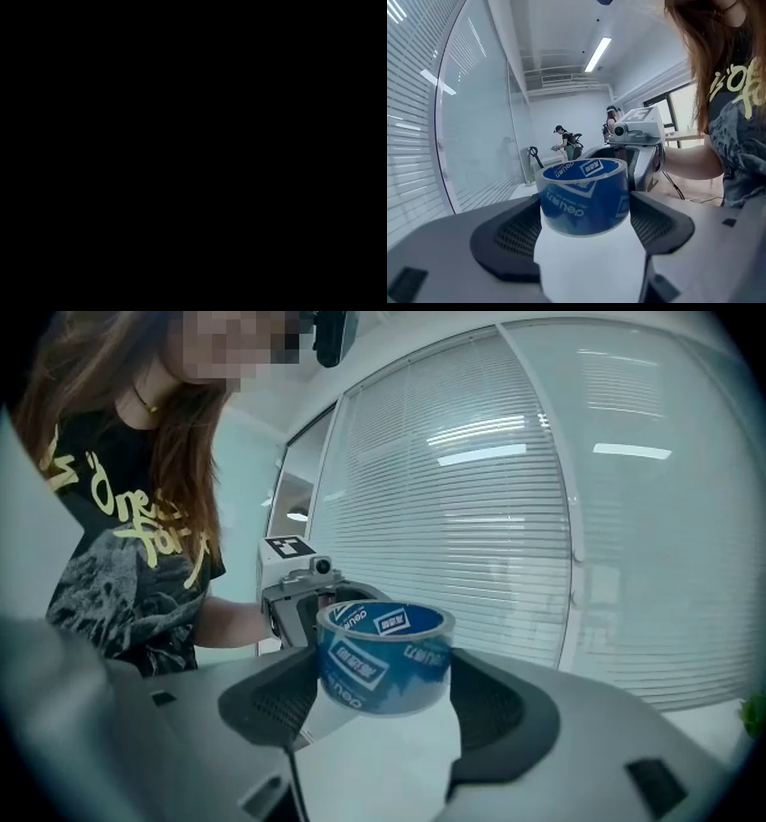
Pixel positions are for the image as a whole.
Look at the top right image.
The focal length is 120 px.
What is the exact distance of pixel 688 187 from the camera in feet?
5.245

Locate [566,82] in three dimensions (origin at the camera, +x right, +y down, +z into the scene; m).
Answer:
(-0.343, -2.068, 3.143)

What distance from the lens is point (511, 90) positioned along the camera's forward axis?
1430 millimetres

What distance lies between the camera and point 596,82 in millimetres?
3394

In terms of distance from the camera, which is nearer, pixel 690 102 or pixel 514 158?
pixel 514 158

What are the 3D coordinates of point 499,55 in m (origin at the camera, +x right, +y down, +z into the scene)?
(-0.899, -1.043, 0.941)

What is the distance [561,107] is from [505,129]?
2.865 m

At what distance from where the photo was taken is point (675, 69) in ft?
4.762

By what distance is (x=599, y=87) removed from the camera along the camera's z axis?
3530 millimetres

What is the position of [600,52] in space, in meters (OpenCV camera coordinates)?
(0.483, -2.035, 1.902)

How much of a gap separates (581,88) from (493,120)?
3255 millimetres

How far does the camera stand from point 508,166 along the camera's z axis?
0.969 metres

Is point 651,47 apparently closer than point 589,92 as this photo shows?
Yes

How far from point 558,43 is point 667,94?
302.1 cm

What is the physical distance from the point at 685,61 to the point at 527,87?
401.3cm

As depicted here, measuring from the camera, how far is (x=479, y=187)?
1.615 feet

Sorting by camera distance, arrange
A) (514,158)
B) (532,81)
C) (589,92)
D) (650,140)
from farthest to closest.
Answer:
1. (589,92)
2. (532,81)
3. (514,158)
4. (650,140)

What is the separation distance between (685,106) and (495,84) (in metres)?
3.566

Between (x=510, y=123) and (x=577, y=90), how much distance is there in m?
2.850

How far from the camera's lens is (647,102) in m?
3.018

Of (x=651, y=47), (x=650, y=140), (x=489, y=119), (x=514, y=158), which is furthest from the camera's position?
(x=651, y=47)

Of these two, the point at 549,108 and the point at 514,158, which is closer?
the point at 514,158

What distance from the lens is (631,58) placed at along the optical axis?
252.5 centimetres
